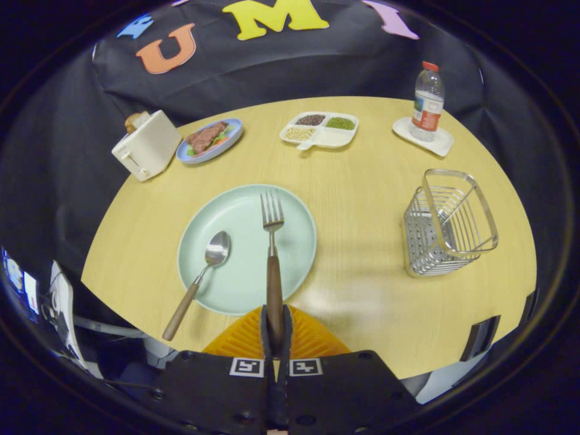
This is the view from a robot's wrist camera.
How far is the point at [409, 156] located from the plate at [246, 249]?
Approximately 35.3 centimeters
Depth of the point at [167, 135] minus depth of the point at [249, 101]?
Approximately -21.4 centimeters
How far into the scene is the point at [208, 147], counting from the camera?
Approximately 45.0 centimeters
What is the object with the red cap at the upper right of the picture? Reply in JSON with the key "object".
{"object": "plastic bottle"}
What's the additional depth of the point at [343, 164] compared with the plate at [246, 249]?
Approximately 6.6 centimeters
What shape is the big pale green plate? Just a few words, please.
Round
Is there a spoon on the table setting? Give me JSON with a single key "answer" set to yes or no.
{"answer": "yes"}
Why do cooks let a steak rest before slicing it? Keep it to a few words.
So it keeps its juices
